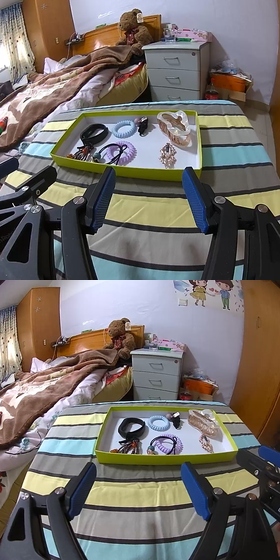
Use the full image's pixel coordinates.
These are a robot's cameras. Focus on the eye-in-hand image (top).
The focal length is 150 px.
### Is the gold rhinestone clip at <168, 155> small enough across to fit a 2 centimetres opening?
Nope

